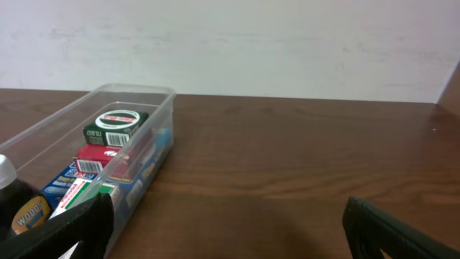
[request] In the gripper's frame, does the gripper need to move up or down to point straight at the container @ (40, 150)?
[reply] Down
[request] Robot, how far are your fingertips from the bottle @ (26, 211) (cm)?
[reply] About 22.6 centimeters
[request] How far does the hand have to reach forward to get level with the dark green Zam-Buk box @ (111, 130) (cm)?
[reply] About 18.7 centimeters
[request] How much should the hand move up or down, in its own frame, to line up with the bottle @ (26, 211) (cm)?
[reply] Down by 8.8 centimeters
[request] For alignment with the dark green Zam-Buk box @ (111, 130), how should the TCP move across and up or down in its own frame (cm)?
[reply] Left by 14.6 centimeters, then down by 5.0 centimeters
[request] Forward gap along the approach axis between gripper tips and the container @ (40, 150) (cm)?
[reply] About 17.0 centimeters
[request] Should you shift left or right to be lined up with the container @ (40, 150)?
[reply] Left
